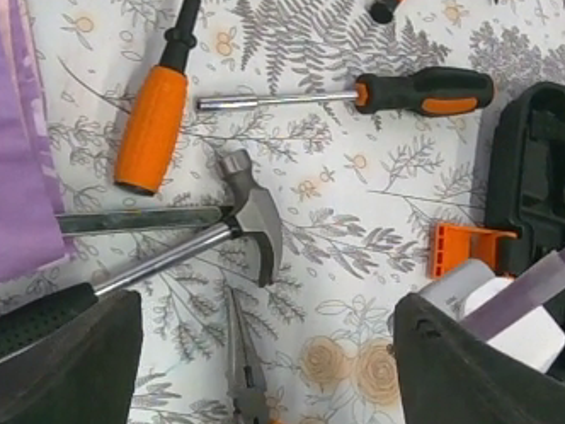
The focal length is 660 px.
(1) I need the actual distance from point (38, 145) to point (97, 230), not the on-screen one.
a. 2 in
b. 1 in
Solution: a.
(2) Of point (67, 51) and point (371, 63), which sits deeper in the scene?
a. point (67, 51)
b. point (371, 63)
Solution: b.
(3) In the actual world, point (371, 63) is how far from point (67, 51)?
a. 2 in
b. 4 in
c. 7 in
Solution: c.
(4) depth of point (531, 113)
a. 29 in
b. 18 in
Solution: b.
